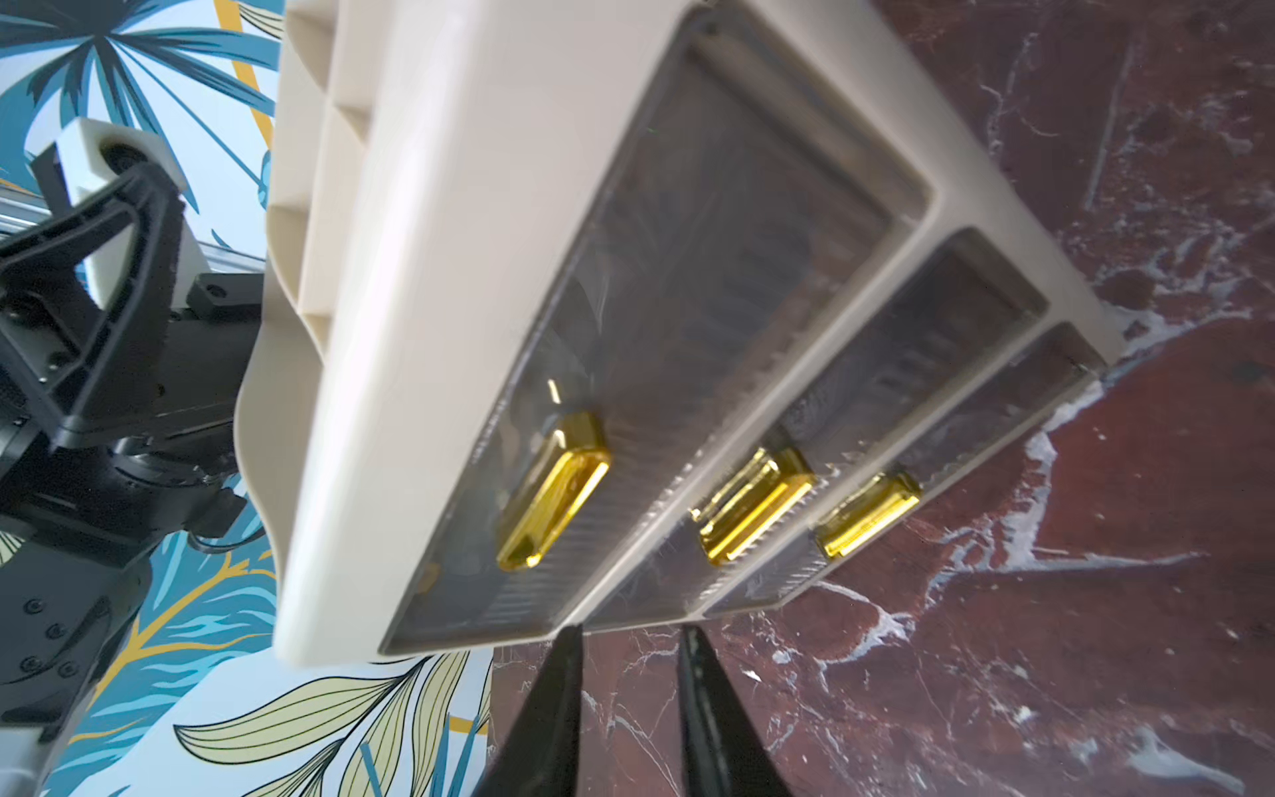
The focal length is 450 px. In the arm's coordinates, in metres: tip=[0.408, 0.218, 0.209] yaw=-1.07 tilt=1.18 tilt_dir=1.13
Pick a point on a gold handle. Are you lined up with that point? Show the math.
Gold handle: pixel (573, 460)
Where the gripper would land if lowered vertically: (987, 618)
Error right in the image ≈ 0.001 m
Error up in the image ≈ 0.035 m
Image right, in the arm's axes = (cos(yaw), sin(yaw)) = (cos(-1.07), sin(-1.07)) = (0.480, -0.877)
Image up, in the arm's axes = (-sin(yaw), cos(yaw)) = (0.877, 0.480)
Move = error right · image right + error up · image up = 0.001 · (0.480, -0.877) + 0.035 · (0.877, 0.480) = (0.031, 0.016) m
New position = tip + move = (0.408, 0.218) + (0.031, 0.016) = (0.439, 0.234) m
Distance to move = √(0.031² + 0.016²) = 0.035 m
Lined up (within 0.02 m)? 0.035 ≥ 0.02, so no
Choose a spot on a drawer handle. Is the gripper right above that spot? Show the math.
Drawer handle: pixel (767, 485)
Where the gripper would land if lowered vertically: (987, 618)
Error right in the image ≈ -0.004 m
Error up in the image ≈ 0.039 m
Image right, in the arm's axes = (cos(yaw), sin(yaw)) = (cos(-1.07), sin(-1.07)) = (0.480, -0.877)
Image up, in the arm's axes = (-sin(yaw), cos(yaw)) = (0.877, 0.480)
Move = error right · image right + error up · image up = -0.004 · (0.480, -0.877) + 0.039 · (0.877, 0.480) = (0.032, 0.022) m
New position = tip + move = (0.408, 0.218) + (0.032, 0.022) = (0.440, 0.240) m
Distance to move = √(0.032² + 0.022²) = 0.039 m
Lined up (within 0.02 m)? 0.039 ≥ 0.02, so no
